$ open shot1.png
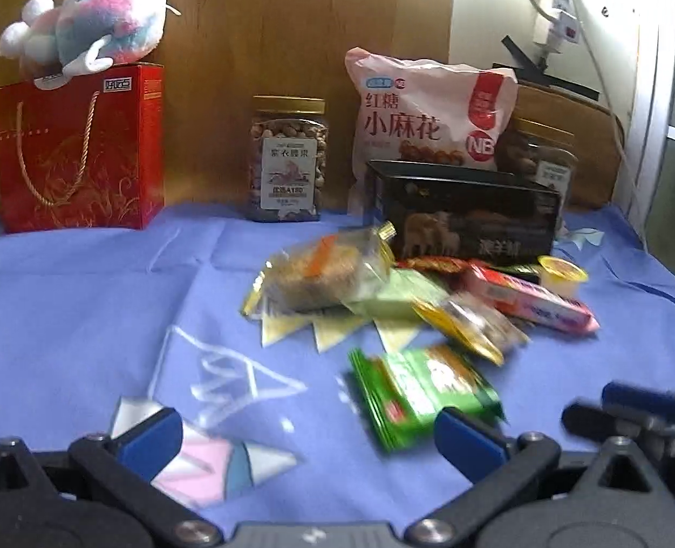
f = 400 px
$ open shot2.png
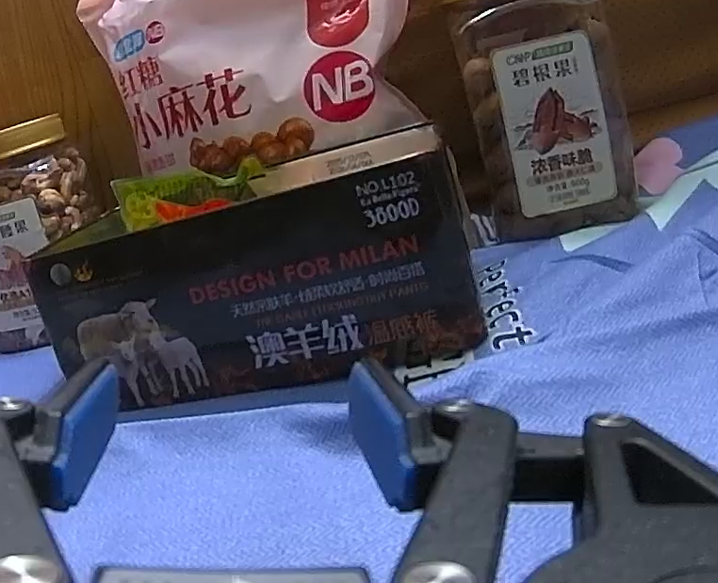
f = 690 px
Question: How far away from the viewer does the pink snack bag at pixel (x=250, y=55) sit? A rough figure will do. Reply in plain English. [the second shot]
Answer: Measured from the camera, the pink snack bag at pixel (x=250, y=55) is 407 mm away.

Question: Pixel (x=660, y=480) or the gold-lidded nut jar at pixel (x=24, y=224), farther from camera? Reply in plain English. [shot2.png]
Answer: Between pixel (x=660, y=480) and the gold-lidded nut jar at pixel (x=24, y=224), the greater distance from the camera belongs to the gold-lidded nut jar at pixel (x=24, y=224).

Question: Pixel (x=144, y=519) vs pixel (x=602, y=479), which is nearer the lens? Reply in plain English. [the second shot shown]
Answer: Comparing how far pixel (x=144, y=519) and pixel (x=602, y=479) are from the camera, the nearer is pixel (x=602, y=479).

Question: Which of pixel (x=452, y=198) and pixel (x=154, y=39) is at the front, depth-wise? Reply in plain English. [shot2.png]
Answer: Looking at pixel (x=452, y=198) and pixel (x=154, y=39), what sits nearer the lens is pixel (x=452, y=198).

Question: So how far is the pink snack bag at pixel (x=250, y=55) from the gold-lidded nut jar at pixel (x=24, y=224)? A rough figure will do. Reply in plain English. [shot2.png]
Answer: In the real scene, the pink snack bag at pixel (x=250, y=55) and the gold-lidded nut jar at pixel (x=24, y=224) are separated by 187 mm, point to point.

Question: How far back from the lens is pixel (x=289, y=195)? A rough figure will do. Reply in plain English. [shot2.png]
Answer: Pixel (x=289, y=195) sits 280 mm from the camera.

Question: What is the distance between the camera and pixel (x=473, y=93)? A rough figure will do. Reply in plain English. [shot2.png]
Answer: From where the picture was taken, pixel (x=473, y=93) is about 389 mm away.

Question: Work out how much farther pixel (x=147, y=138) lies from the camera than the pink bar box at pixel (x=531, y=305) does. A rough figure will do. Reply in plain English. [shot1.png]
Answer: Pixel (x=147, y=138) is more remote from the camera than the pink bar box at pixel (x=531, y=305) by 115 mm.

